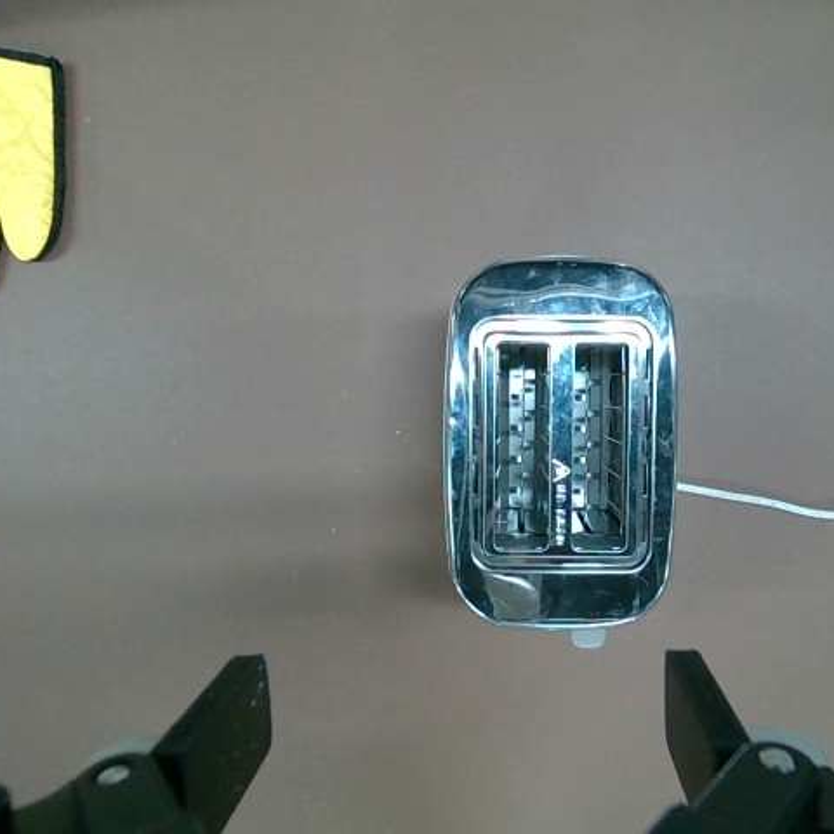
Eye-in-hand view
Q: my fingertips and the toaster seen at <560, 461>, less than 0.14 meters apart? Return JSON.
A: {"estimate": false}
